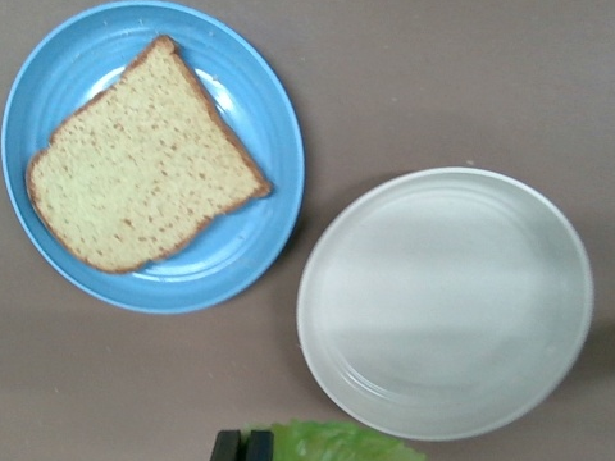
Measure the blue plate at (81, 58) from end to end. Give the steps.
Real size ≈ 19.8 cm
Edges: (40, 44), (265, 269)
Apparent size = sqrt((265 - 40)^2 + (269 - 44)^2) = 318 px
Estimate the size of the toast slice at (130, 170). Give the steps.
Real size ≈ 14.0 cm
Edges: (47, 226), (217, 112)
Apparent size = sqrt((217 - 47)^2 + (226 - 112)^2) = 205 px
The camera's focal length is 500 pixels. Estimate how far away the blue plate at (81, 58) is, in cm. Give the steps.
Depth = focal length * real size / apparent size = 500 * 19.8 / 318 = 31.1 cm
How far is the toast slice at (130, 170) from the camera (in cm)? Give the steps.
Depth = focal length * real size / apparent size = 500 * 14.0 / 205 = 34.1 cm
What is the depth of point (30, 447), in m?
0.42
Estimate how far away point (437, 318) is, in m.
0.36
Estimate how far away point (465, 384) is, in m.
0.37
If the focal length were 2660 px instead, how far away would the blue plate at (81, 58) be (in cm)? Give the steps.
Depth = focal length * real size / apparent size = 2660 * 19.8 / 318 = 165.6 cm
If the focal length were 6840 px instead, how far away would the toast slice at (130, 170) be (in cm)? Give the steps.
Depth = focal length * real size / apparent size = 6840 * 14.0 / 205 = 467.1 cm
